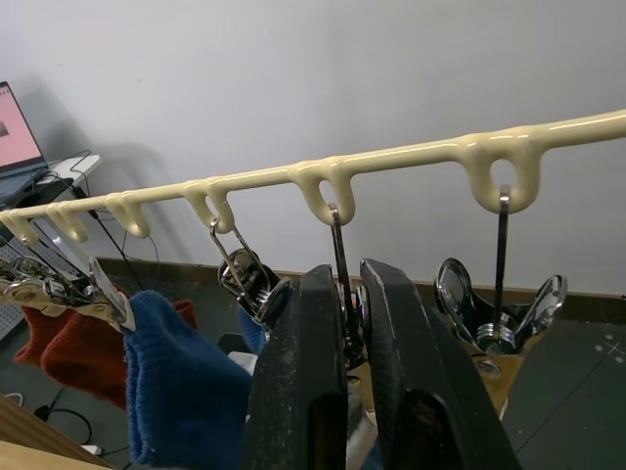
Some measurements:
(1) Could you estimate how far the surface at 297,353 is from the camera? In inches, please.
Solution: about 2.6 inches
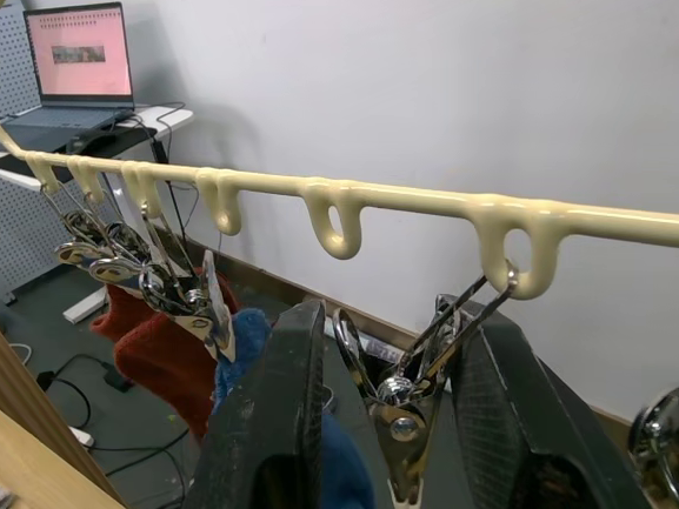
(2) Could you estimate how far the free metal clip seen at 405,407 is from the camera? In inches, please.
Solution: about 3.4 inches
